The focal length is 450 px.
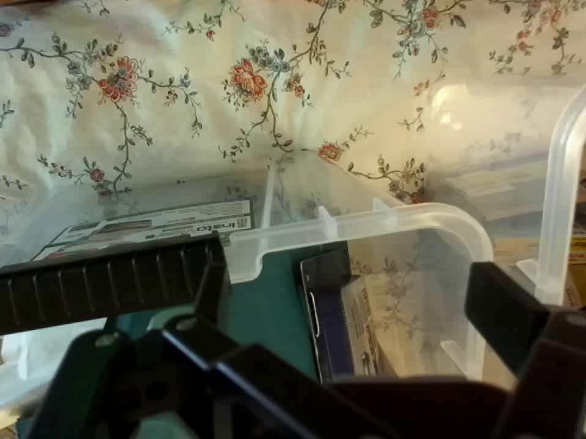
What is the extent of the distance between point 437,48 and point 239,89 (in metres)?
0.192

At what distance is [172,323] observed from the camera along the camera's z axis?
113mm

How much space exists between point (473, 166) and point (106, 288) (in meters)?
0.395

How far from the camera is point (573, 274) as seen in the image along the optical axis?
18.17 inches

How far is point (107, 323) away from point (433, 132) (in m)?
0.360

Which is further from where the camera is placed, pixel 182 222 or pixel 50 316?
pixel 182 222

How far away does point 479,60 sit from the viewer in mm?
442

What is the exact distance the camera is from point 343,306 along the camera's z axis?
35.9cm

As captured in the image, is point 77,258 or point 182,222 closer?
point 77,258

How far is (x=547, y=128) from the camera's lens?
47.4 centimetres

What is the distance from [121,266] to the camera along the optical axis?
218 mm

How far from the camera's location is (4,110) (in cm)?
41.6

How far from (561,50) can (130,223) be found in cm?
43.4

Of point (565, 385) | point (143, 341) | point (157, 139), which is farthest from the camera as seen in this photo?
point (157, 139)

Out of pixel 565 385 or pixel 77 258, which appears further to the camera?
pixel 77 258

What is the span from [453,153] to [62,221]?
391 mm

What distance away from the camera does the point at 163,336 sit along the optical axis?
0.111 metres

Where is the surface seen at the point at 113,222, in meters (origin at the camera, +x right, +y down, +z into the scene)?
(-0.161, 0.003, 0.392)

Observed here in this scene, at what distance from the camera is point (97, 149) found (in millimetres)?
439

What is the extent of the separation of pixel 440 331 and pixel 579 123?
350mm

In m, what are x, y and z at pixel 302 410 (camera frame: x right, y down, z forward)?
(0.002, 0.034, 0.079)

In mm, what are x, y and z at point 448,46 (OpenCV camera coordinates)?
(146, -164, 434)

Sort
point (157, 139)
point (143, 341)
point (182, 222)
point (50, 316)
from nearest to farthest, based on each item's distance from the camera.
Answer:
point (143, 341) < point (50, 316) < point (182, 222) < point (157, 139)
